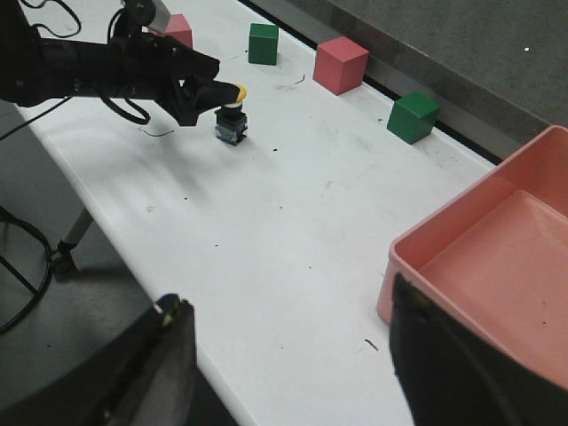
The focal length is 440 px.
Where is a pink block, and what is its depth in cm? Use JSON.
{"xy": [340, 58], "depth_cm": 67.4}
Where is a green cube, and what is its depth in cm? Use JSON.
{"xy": [414, 111], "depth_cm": 61.2}
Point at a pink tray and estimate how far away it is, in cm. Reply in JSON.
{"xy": [488, 256], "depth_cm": 50.3}
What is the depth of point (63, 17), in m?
0.798
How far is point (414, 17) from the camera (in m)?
0.710
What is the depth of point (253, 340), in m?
0.418
